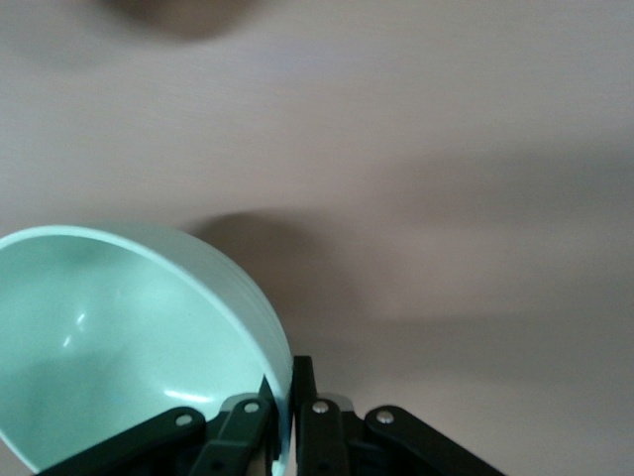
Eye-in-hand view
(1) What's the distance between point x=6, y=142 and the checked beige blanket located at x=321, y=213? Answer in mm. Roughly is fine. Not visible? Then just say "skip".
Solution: skip
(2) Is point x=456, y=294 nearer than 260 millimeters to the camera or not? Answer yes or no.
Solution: Yes
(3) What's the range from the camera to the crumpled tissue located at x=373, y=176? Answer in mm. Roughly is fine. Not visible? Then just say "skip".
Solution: skip
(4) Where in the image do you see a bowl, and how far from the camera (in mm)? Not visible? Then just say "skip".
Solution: x=120, y=338, 186 millimeters
